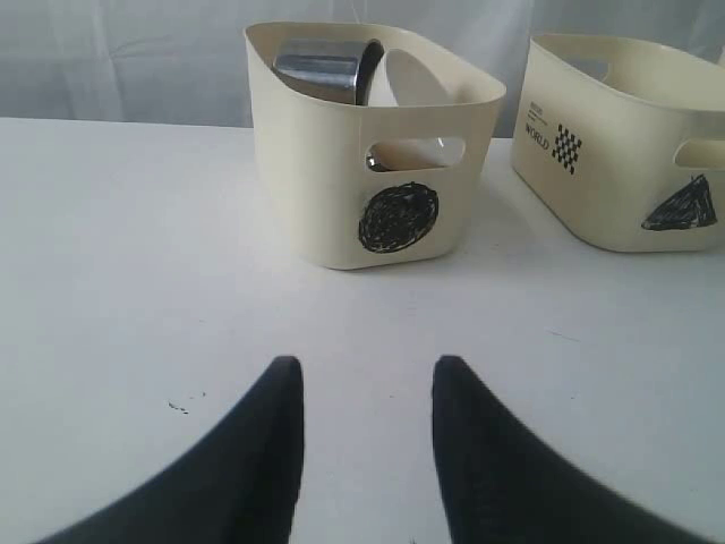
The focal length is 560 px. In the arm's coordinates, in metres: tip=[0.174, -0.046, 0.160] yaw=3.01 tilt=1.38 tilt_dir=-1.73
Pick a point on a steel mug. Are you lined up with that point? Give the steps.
Steel mug: pixel (329, 65)
Going straight down, the gripper lands: below the picture
Gap right in the picture ≈ -0.025 m
Gap up in the picture ≈ 0.346 m
Picture right, in the arm's axes = (cos(yaw), sin(yaw)) = (cos(3.01), sin(3.01)) = (-0.991, 0.131)
Picture up, in the arm's axes = (-sin(yaw), cos(yaw)) = (-0.131, -0.991)
Move = gap right × picture right + gap up × picture up = -0.025 × (-0.991, 0.131) + 0.346 × (-0.131, -0.991) = (-0.021, -0.346) m
Target = tip + move = (0.174, -0.046) + (-0.021, -0.346) = (0.153, -0.392) m
Length of the move = √((-0.021)² + (-0.346)²) = 0.347 m
Lined up (within 0.02 m)? 0.347 ≥ 0.02, so no
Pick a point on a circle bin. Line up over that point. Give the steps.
Circle bin: pixel (374, 147)
Going straight down, the gripper lands: below the picture
Gap right in the picture ≈ 0.016 m
Gap up in the picture ≈ 0.305 m
Picture right, in the arm's axes = (cos(yaw), sin(yaw)) = (cos(3.01), sin(3.01)) = (-0.991, 0.131)
Picture up, in the arm's axes = (-sin(yaw), cos(yaw)) = (-0.131, -0.991)
Move = gap right × picture right + gap up × picture up = 0.016 × (-0.991, 0.131) + 0.305 × (-0.131, -0.991) = (-0.056, -0.300) m
Target = tip + move = (0.174, -0.046) + (-0.056, -0.300) = (0.118, -0.346) m
Length of the move = √((-0.056)² + (-0.300)²) = 0.305 m
Lined up before the move (within 0.02 m)? 0.305 ≥ 0.02, so no
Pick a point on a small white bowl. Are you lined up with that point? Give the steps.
Small white bowl: pixel (410, 83)
Going straight down, the gripper lands: below the picture
Gap right in the picture ≈ 0.039 m
Gap up in the picture ≈ 0.346 m
Picture right, in the arm's axes = (cos(yaw), sin(yaw)) = (cos(3.01), sin(3.01)) = (-0.991, 0.131)
Picture up, in the arm's axes = (-sin(yaw), cos(yaw)) = (-0.131, -0.991)
Move = gap right × picture right + gap up × picture up = 0.039 × (-0.991, 0.131) + 0.346 × (-0.131, -0.991) = (-0.084, -0.338) m
Target = tip + move = (0.174, -0.046) + (-0.084, -0.338) = (0.090, -0.384) m
Length of the move = √((-0.084)² + (-0.338)²) = 0.348 m
Lined up (within 0.02 m)? 0.348 ≥ 0.02, so no
